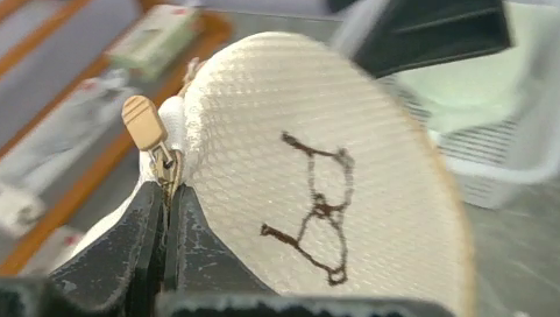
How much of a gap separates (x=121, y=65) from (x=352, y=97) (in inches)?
17.33

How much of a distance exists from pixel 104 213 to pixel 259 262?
21.31 inches

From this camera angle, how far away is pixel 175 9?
2.025 feet

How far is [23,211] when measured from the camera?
0.44 m

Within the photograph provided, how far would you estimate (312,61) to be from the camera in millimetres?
192

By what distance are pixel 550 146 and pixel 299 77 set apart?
406 mm

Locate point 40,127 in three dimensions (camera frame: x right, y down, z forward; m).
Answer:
(-0.276, -0.035, 0.543)

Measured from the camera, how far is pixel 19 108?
66.6 cm

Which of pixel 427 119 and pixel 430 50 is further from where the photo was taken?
pixel 427 119

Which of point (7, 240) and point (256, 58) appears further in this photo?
point (7, 240)

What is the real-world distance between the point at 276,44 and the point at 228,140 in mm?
43

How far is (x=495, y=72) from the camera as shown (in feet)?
2.13

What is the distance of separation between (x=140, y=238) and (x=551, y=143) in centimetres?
50.6

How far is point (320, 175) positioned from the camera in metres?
0.18

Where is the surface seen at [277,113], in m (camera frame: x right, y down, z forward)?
(-0.001, -0.016, 0.177)

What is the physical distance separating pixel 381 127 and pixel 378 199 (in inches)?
1.17

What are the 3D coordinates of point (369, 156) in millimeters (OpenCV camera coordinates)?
(33, -1, 199)

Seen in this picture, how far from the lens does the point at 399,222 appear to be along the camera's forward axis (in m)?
0.20

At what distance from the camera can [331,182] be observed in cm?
18.4

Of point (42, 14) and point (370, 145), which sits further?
point (42, 14)

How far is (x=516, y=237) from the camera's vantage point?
22.44 inches

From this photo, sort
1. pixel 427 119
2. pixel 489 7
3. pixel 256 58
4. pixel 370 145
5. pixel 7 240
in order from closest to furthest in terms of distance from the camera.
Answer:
pixel 256 58, pixel 370 145, pixel 489 7, pixel 7 240, pixel 427 119

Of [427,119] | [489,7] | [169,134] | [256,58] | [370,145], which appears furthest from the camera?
[427,119]
